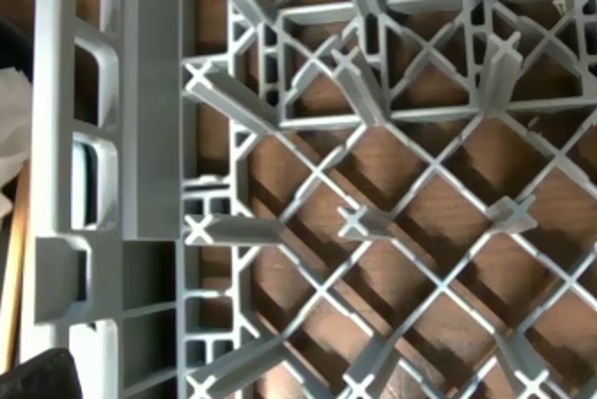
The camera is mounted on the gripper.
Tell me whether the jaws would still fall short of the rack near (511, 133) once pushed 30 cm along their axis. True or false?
false

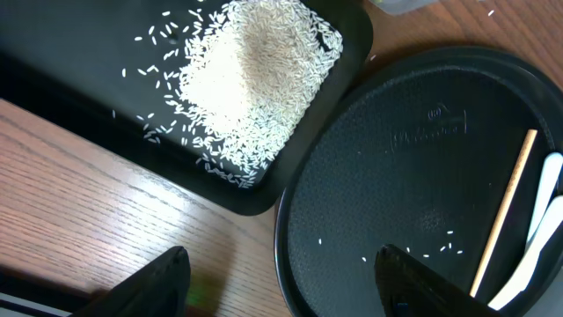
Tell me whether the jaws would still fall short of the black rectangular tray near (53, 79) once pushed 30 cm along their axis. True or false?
false

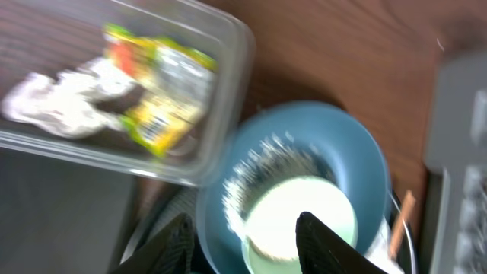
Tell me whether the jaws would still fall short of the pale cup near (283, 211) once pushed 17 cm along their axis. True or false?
false

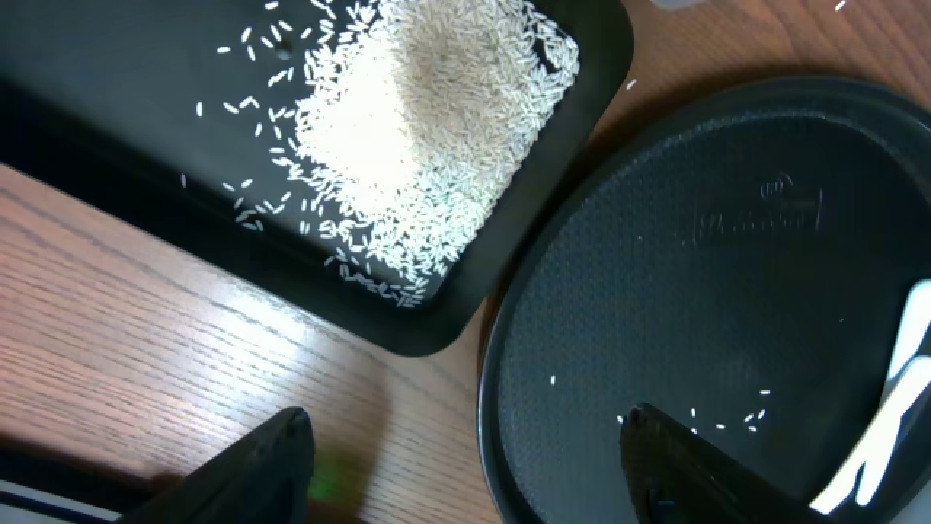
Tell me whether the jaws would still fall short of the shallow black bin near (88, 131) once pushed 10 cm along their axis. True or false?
true

